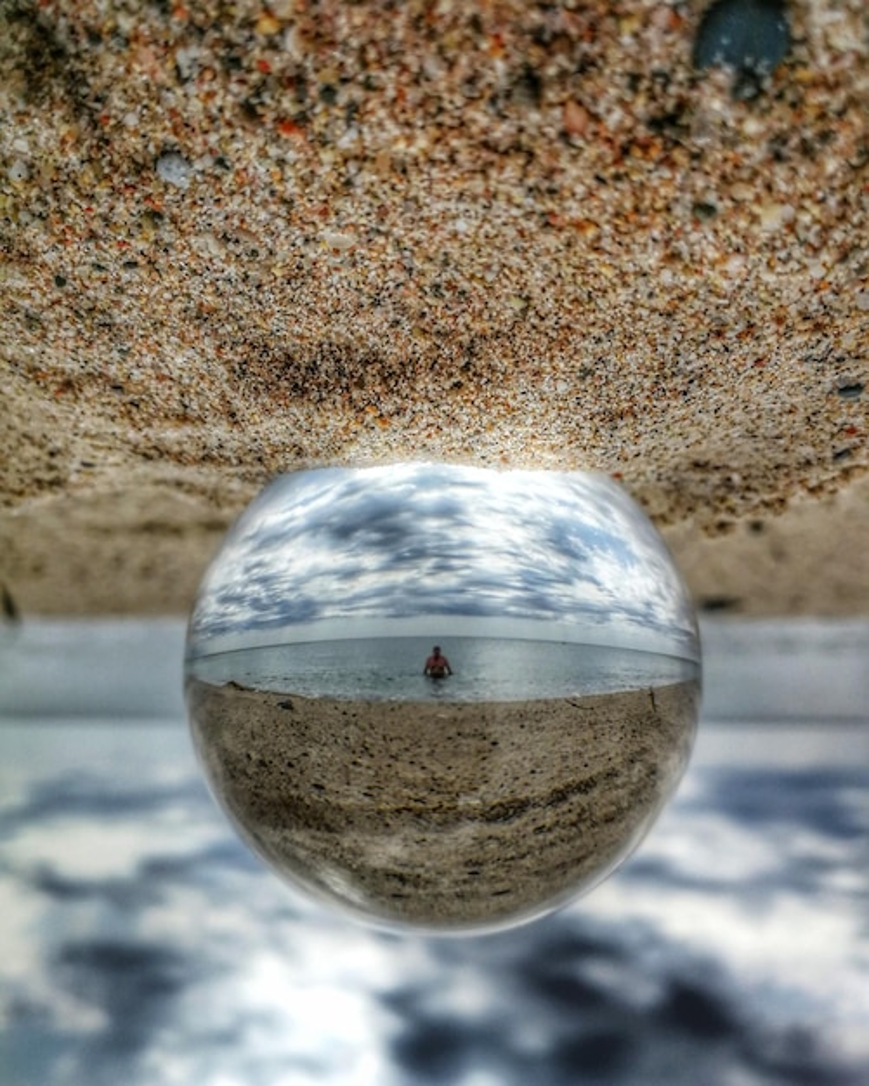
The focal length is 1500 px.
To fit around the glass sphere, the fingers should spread 79 millimeters.
